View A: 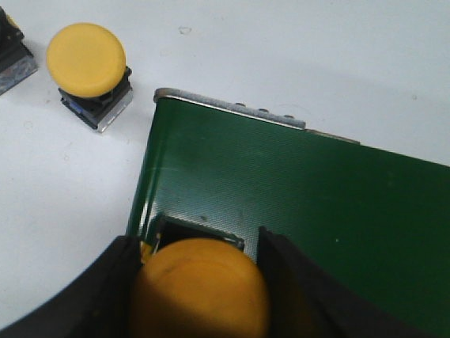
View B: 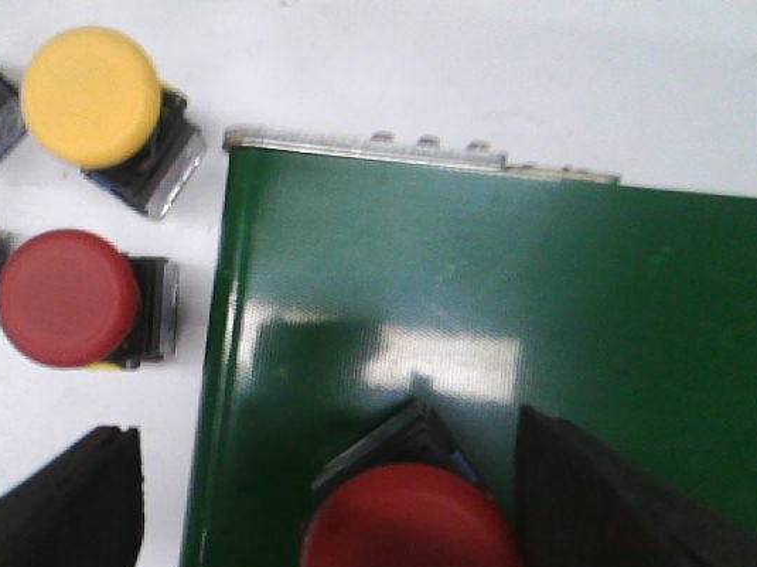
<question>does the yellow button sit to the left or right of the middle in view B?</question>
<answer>Left.</answer>
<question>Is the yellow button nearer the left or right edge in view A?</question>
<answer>Left.</answer>
